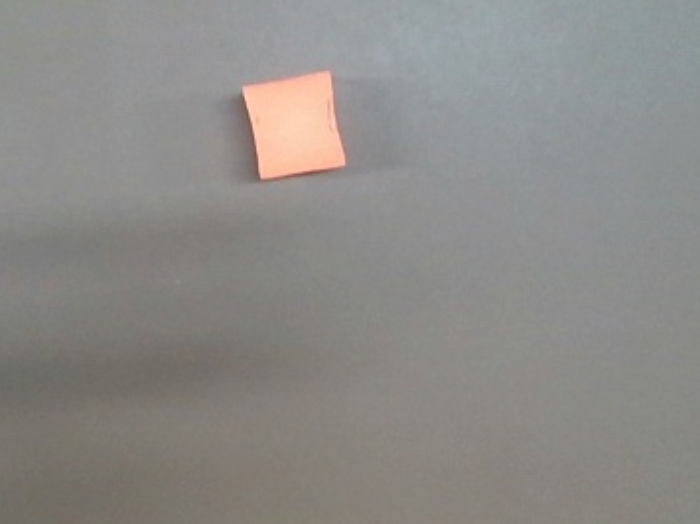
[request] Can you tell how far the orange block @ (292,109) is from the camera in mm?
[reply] 522 mm, roughly.
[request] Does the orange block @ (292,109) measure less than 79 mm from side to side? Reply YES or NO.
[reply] YES.
